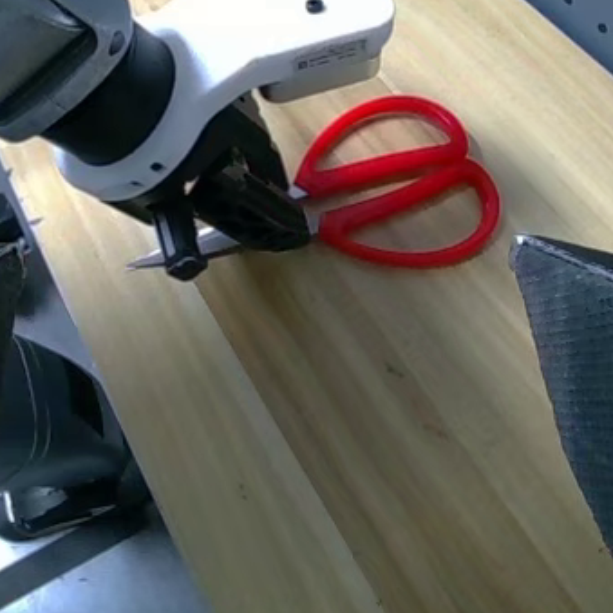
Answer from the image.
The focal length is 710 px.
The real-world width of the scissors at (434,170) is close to 8.7 centimetres.
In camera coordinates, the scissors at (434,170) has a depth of 34.3 centimetres.
